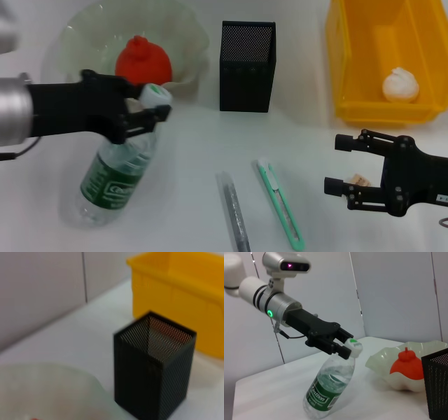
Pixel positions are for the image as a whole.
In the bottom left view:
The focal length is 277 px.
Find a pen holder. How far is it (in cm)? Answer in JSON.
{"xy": [152, 372], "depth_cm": 29.8}
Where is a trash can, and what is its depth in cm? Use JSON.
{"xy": [143, 369], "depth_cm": 30.5}
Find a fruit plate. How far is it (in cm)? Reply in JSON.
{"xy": [50, 387], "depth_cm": 34.1}
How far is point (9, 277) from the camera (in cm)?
41.2
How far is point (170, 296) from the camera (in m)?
0.448
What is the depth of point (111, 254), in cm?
59.4
